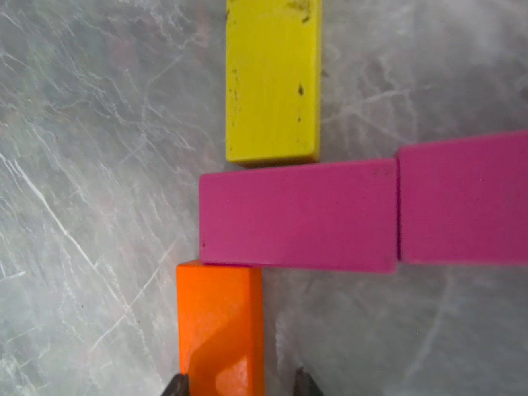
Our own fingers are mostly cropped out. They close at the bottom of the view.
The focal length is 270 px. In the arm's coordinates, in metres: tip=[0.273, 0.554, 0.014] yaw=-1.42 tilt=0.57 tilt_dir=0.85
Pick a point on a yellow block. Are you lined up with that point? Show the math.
Yellow block: at (272, 83)
Going straight down, the gripper lands at: (232, 390)
Error right in the picture ≈ 0.016 m
Error up in the picture ≈ 0.090 m
Picture right, in the arm's axes = (cos(yaw), sin(yaw)) = (cos(-1.42), sin(-1.42)) = (0.150, -0.989)
Picture up, in the arm's axes = (-sin(yaw), cos(yaw)) = (0.989, 0.150)
Move = error right × picture right + error up × picture up = 0.016 × (0.150, -0.989) + 0.090 × (0.989, 0.150) = (0.091, -0.002) m
Goal = tip + move = (0.273, 0.554) + (0.091, -0.002) = (0.364, 0.552) m
Length of the move = √(0.091² + (-0.002)²) = 0.091 m
Lined up (within 0.02 m)? 0.091 ≥ 0.02, so no
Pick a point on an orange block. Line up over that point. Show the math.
Orange block: at (221, 325)
Going straight down, the gripper lands at: (232, 390)
Error right in the picture ≈ 0.002 m
Error up in the picture ≈ 0.026 m
Picture right, in the arm's axes = (cos(yaw), sin(yaw)) = (cos(-1.42), sin(-1.42)) = (0.150, -0.989)
Picture up, in the arm's axes = (-sin(yaw), cos(yaw)) = (0.989, 0.150)
Move = error right × picture right + error up × picture up = 0.002 × (0.150, -0.989) + 0.026 × (0.989, 0.150) = (0.026, 0.002) m
Goal = tip + move = (0.273, 0.554) + (0.026, 0.002) = (0.299, 0.556) m
Length of the move = √(0.026² + 0.002²) = 0.026 m
Lined up to begin with (within 0.02 m)? 0.026 ≥ 0.02, so no
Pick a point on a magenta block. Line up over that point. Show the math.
Magenta block: at (298, 217)
Going straight down, the gripper lands at: (232, 390)
Error right in the picture ≈ 0.024 m
Error up in the picture ≈ 0.056 m
Picture right, in the arm's axes = (cos(yaw), sin(yaw)) = (cos(-1.42), sin(-1.42)) = (0.150, -0.989)
Picture up, in the arm's axes = (-sin(yaw), cos(yaw)) = (0.989, 0.150)
Move = error right × picture right + error up × picture up = 0.024 × (0.150, -0.989) + 0.056 × (0.989, 0.150) = (0.059, -0.015) m
Goal = tip + move = (0.273, 0.554) + (0.059, -0.015) = (0.332, 0.539) m
Length of the move = √(0.059² + (-0.015)²) = 0.061 m
Lined up to begin with (within 0.02 m)? 0.061 ≥ 0.02, so no
